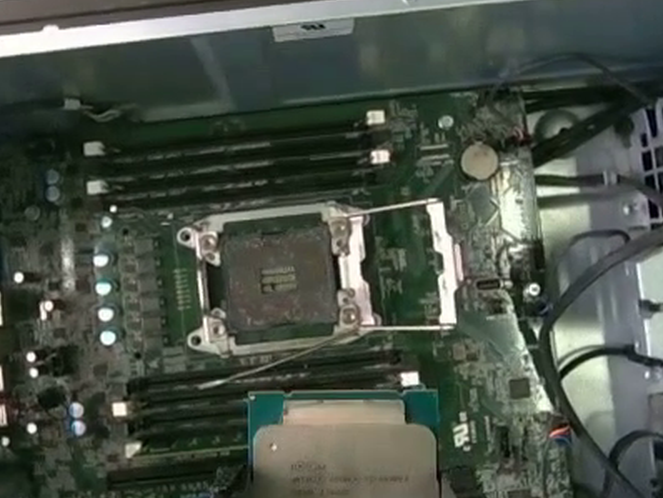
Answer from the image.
how far apart the socket near (x=274, y=275) and point (x=522, y=15)
Give it in centimetres. Leave out the unit. -> 17.9
please estimate depth for point (x=545, y=428)
Give it in centimetres. Leave out the unit. -> 35.8
Less than 80 cm from the camera: is that where the socket near (x=274, y=275) is? Write 1 for yes and 0 for no. -> 1
